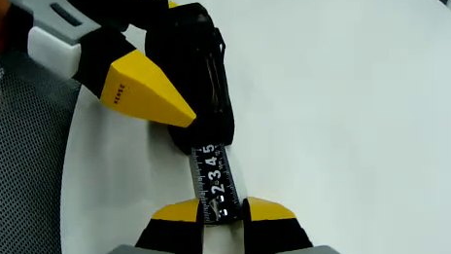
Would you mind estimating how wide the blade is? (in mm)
25mm
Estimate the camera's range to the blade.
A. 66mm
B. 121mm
B. 121mm
